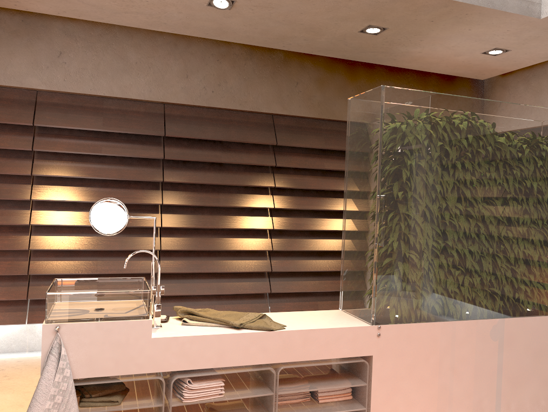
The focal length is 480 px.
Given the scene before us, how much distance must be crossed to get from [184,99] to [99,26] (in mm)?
866

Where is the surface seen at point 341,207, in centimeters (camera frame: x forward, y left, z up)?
(452, -64, -1)

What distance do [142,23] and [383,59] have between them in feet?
6.79

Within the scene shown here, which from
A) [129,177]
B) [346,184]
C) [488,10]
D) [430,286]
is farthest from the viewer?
[129,177]

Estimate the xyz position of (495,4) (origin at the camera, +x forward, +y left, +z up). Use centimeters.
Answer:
(309, -143, 130)

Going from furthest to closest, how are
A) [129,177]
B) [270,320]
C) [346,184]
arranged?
[129,177] > [346,184] > [270,320]

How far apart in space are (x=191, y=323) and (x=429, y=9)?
2470 millimetres

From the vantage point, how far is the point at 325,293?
457 cm

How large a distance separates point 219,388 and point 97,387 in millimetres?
534

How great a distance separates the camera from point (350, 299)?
261 centimetres

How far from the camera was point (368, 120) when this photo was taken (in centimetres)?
249

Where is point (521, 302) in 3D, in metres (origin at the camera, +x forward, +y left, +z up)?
(2.72, -1.40, -0.55)

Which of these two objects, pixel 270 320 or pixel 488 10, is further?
pixel 488 10

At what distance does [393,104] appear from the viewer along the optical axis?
7.90ft

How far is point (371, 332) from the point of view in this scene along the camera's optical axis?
7.88ft

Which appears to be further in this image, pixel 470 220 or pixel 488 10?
pixel 488 10

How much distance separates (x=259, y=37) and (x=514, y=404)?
307cm

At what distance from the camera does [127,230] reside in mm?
3956

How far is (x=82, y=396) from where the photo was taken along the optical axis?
207 centimetres

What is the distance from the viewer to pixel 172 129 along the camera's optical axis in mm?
4006

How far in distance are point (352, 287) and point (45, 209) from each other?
2.51 meters

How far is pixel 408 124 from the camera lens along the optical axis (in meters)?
2.44

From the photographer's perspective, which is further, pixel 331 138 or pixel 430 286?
pixel 331 138
